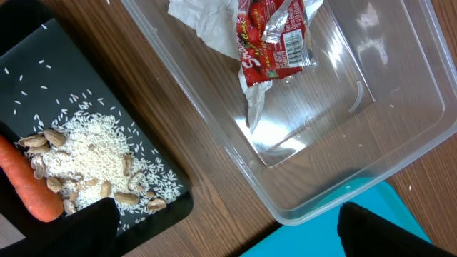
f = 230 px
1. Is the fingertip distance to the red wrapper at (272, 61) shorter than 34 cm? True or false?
true
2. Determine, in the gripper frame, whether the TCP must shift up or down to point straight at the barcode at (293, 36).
up
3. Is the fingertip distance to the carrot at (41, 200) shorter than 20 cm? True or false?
false
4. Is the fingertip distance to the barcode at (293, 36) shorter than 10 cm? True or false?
false
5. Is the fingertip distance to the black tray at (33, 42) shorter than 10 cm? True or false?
false
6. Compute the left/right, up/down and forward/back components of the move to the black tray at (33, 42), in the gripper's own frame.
21.3 cm left, 4.7 cm up, 19.4 cm forward
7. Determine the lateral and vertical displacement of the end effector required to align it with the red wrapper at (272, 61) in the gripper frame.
4.0 cm right, 3.4 cm up
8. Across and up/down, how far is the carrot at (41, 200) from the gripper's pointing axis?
21.8 cm left, 11.9 cm down
